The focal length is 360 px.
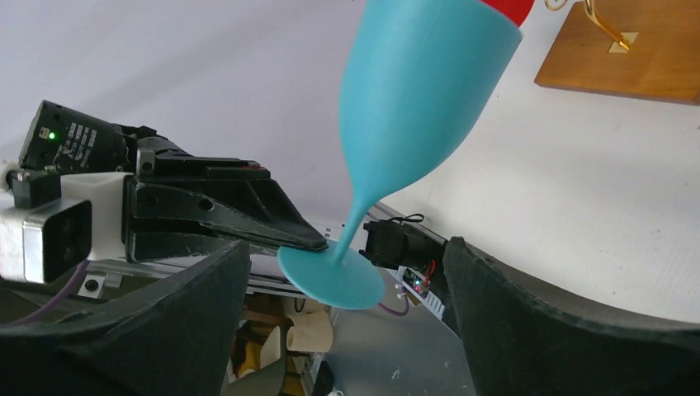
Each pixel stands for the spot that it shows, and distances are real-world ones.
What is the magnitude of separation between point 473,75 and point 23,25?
824 millimetres

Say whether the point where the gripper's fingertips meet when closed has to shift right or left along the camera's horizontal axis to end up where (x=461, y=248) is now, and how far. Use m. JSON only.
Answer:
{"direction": "right", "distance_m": 0.041}

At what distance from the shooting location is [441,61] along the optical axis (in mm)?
167

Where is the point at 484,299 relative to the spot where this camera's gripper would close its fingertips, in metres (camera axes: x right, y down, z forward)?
(0.041, 0.011, -0.045)

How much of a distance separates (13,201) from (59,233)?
28mm

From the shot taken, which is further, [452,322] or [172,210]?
[452,322]

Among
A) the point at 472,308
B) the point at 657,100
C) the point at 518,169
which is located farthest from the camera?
the point at 518,169

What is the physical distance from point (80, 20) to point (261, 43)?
324mm

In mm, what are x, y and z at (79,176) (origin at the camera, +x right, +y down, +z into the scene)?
(-174, -16, 227)

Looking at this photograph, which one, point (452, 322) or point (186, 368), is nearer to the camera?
point (186, 368)

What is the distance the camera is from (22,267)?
0.18 metres

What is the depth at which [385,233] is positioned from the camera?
25.14 inches

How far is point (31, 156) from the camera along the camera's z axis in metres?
0.24

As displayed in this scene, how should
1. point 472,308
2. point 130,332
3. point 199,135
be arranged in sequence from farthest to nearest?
point 199,135 > point 472,308 > point 130,332

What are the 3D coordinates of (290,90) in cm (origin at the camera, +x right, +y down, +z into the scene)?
(-13.7, -25.1, 80.7)

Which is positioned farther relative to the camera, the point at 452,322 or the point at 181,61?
the point at 181,61

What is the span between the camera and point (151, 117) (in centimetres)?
74.0

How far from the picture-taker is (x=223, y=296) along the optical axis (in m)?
0.12

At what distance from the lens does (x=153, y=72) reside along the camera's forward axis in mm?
712

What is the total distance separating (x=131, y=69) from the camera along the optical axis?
2.291 ft

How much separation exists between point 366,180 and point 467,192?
0.48 metres

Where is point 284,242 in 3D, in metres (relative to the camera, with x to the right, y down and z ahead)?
(-0.045, 0.028, 0.240)

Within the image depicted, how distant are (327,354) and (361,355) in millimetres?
175

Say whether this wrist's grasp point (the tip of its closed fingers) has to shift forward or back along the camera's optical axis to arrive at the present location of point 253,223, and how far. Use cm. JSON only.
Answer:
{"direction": "forward", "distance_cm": 9.1}

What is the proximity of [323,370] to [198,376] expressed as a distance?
891mm

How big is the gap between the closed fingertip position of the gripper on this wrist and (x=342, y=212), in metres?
0.82

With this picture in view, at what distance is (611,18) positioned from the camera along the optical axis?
45.6 cm
